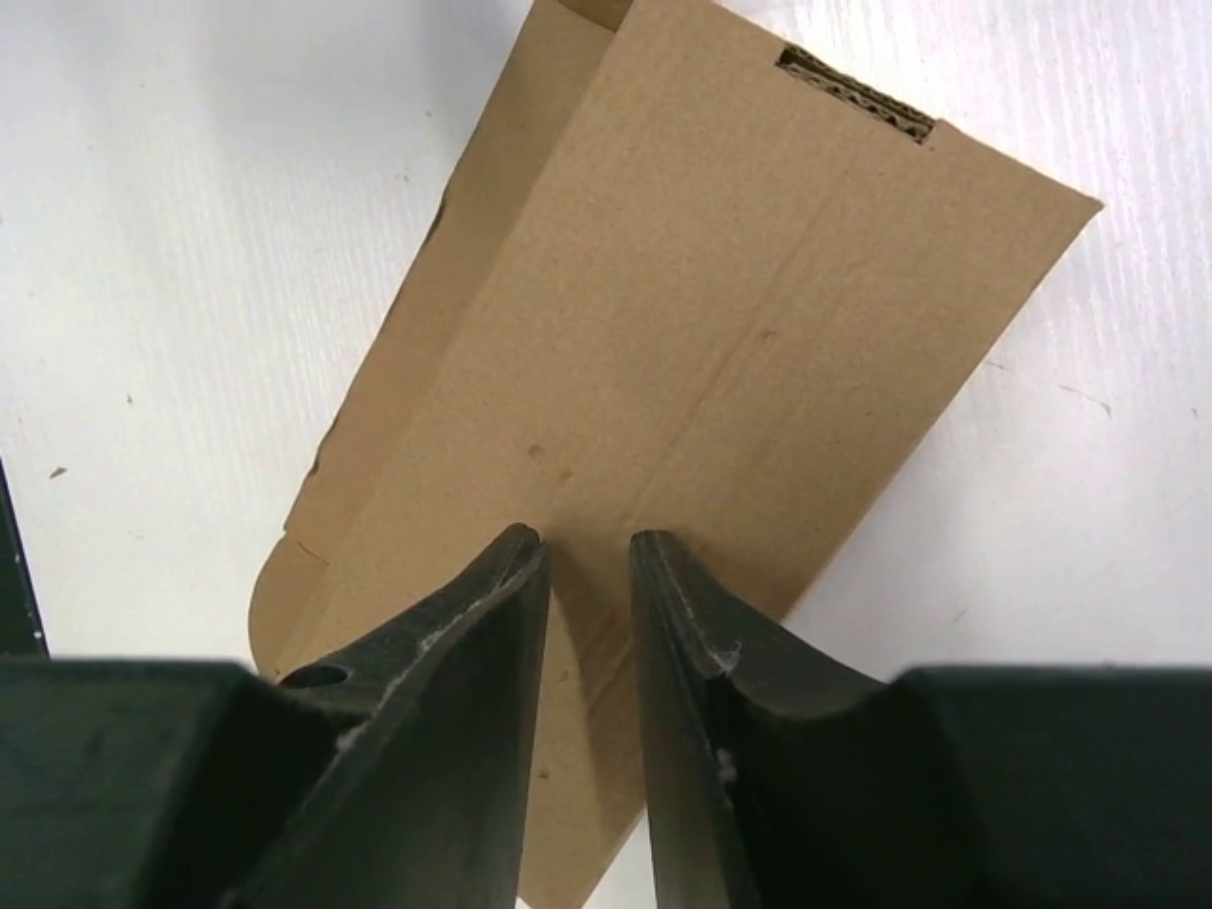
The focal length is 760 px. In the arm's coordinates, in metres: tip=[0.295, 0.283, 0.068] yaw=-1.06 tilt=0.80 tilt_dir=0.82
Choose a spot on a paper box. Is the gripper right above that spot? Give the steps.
Paper box: at (712, 273)
Spot straight below the gripper: (603, 534)
Gap right in the picture ≈ 0.023 m
Gap up in the picture ≈ 0.053 m
Picture right, in the arm's axes = (cos(yaw), sin(yaw)) = (cos(-1.06), sin(-1.06)) = (0.489, -0.872)
Picture up, in the arm's axes = (-sin(yaw), cos(yaw)) = (0.872, 0.489)
Move = gap right * picture right + gap up * picture up = 0.023 * (0.489, -0.872) + 0.053 * (0.872, 0.489) = (0.057, 0.006) m
Goal = tip + move = (0.295, 0.283) + (0.057, 0.006) = (0.352, 0.289) m
Distance to move = sqrt(0.057^2 + 0.006^2) = 0.057 m
Lined up (within 0.02 m)? 0.057 >= 0.02, so no
